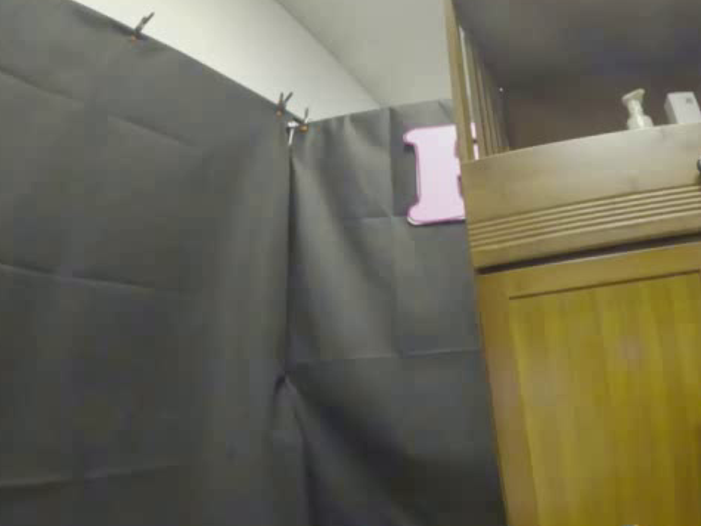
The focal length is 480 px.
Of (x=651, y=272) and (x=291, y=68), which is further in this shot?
(x=291, y=68)

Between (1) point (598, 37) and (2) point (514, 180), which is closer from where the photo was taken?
(2) point (514, 180)

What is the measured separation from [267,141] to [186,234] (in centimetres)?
51.3

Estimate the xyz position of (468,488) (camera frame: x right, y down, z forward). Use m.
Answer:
(0.261, 0.637, 1.028)

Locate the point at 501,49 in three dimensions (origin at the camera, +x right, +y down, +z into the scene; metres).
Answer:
(0.286, -0.536, 0.900)

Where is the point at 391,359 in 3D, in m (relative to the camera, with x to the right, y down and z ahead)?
(0.098, 0.275, 1.166)

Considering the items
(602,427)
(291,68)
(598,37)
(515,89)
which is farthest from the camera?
(291,68)

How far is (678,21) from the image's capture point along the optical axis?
26.96 inches

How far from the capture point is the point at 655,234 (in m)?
0.46

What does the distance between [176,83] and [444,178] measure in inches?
33.34

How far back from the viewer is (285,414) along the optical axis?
1.11 meters

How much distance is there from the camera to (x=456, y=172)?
128.5 cm

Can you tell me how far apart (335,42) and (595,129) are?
2401 millimetres

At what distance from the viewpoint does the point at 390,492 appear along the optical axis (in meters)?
1.09

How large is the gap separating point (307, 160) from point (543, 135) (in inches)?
30.51

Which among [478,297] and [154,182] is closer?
[478,297]

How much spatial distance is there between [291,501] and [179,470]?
30.8 cm

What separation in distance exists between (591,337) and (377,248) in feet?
2.78

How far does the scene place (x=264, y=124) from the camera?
1.48 meters

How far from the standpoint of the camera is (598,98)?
0.91 meters

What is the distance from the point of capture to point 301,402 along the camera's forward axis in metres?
1.20

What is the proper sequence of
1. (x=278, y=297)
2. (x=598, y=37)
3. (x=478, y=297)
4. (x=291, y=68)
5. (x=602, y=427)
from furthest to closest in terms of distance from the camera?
(x=291, y=68), (x=278, y=297), (x=598, y=37), (x=478, y=297), (x=602, y=427)

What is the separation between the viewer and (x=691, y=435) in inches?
15.17
